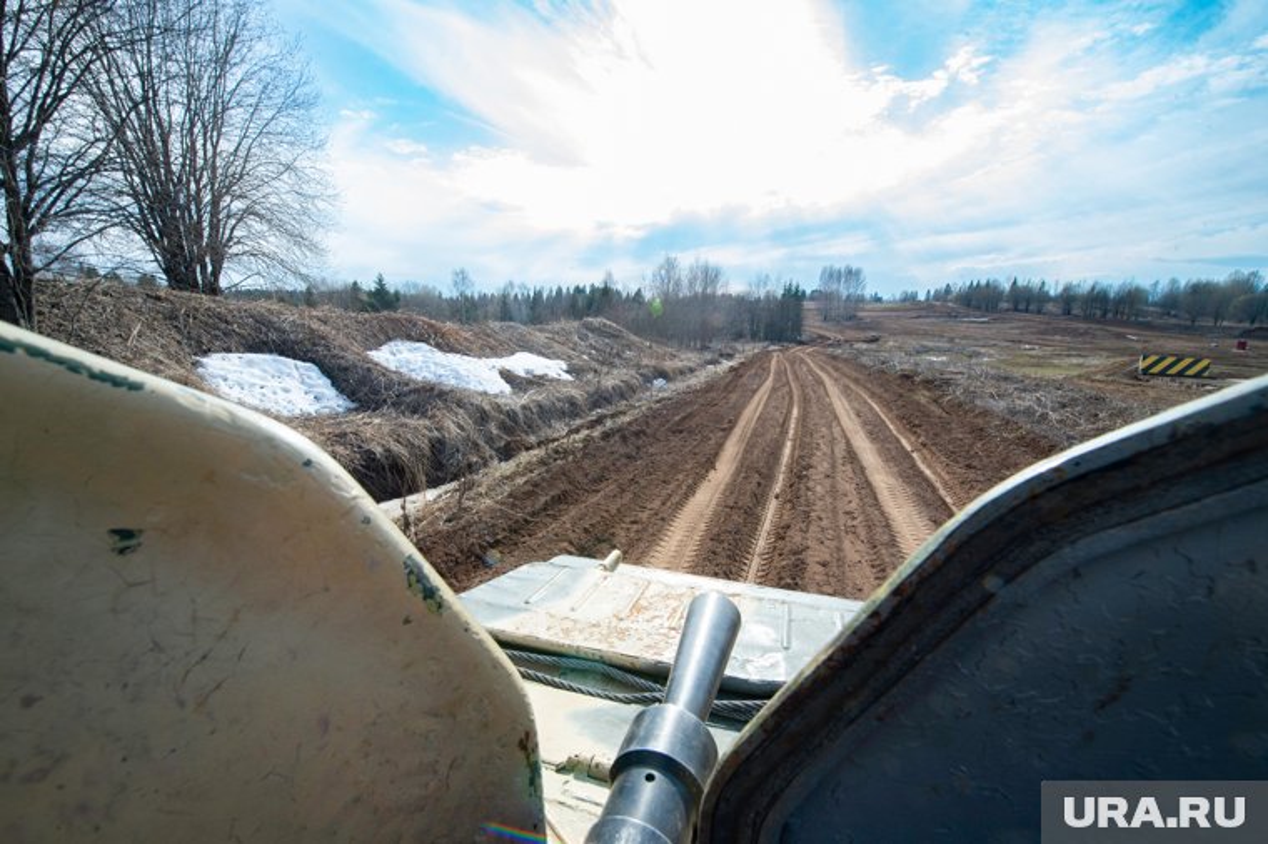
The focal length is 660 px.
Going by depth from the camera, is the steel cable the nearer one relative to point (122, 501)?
No.
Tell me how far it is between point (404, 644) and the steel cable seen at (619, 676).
Approximately 3.6 ft.
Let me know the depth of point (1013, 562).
Approximately 4.3 ft.
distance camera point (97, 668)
Approximately 4.0 ft.
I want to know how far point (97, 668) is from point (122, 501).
Approximately 1.0 ft.
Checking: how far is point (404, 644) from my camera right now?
Approximately 4.6 ft.
